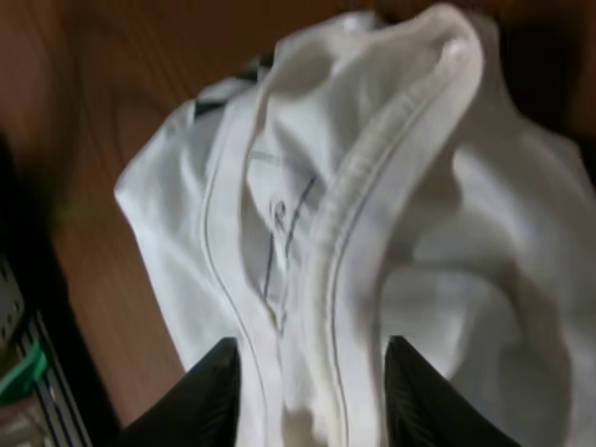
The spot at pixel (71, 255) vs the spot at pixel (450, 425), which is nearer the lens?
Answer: the spot at pixel (450, 425)
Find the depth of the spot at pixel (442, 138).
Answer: approximately 13.0 centimeters
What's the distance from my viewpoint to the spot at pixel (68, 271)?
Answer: approximately 34.3 centimeters
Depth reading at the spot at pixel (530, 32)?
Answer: approximately 14.3 centimeters
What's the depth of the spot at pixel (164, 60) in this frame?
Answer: approximately 26.3 centimeters
